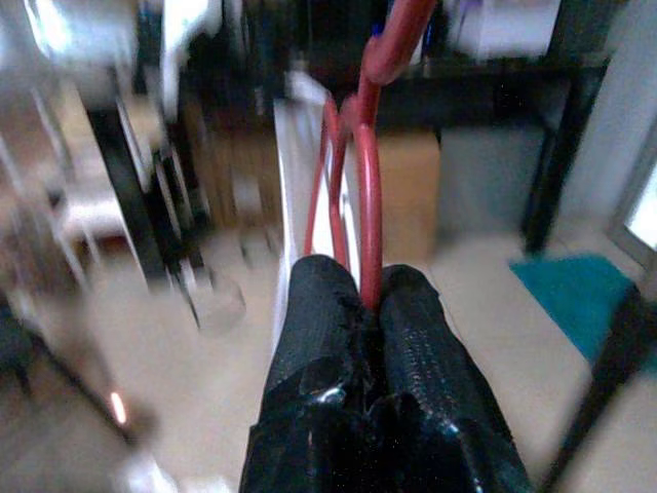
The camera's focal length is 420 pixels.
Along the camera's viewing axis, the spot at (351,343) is 6.5 cm out.
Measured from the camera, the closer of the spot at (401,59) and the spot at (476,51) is the spot at (401,59).
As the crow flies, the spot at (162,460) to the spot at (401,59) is 111.0 cm.
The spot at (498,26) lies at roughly 104.4 cm from the camera.
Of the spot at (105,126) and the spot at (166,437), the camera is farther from the spot at (105,126).
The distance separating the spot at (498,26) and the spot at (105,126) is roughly 114.3 cm.
